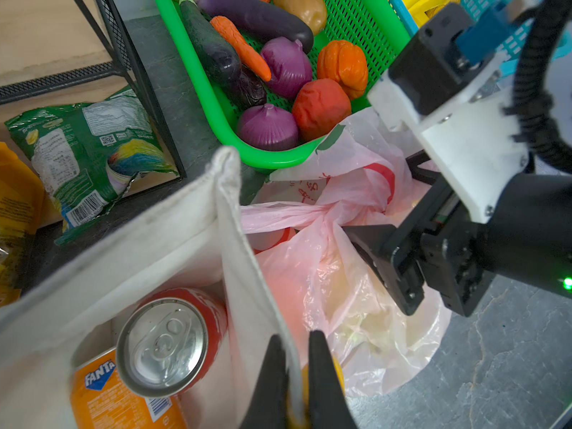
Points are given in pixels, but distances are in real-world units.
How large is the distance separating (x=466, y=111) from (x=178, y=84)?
13.71 inches

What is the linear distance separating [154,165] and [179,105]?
130 mm

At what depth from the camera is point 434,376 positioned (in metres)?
0.29

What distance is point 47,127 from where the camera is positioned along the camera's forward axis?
0.24 m

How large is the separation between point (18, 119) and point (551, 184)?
0.44m

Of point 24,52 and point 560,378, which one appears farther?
point 560,378

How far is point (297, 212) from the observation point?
203mm

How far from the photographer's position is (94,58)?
145 millimetres

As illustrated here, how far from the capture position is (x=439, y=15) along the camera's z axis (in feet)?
0.33

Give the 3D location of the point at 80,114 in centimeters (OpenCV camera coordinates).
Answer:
(-21.3, -9.8, 25.3)

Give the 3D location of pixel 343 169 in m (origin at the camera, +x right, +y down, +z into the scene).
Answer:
(0.050, -0.037, 0.209)

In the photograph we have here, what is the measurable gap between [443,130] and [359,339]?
6.01 inches

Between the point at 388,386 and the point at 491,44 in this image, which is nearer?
the point at 491,44

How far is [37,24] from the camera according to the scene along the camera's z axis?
0.468 ft

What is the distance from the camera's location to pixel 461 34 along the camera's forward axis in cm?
9.9

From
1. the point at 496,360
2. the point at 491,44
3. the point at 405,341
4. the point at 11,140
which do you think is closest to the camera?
the point at 491,44

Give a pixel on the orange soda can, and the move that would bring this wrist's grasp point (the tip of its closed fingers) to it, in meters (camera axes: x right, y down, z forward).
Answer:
[111, 397], offset (-0.126, 0.073, 0.082)

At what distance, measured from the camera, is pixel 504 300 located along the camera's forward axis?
32.6 centimetres
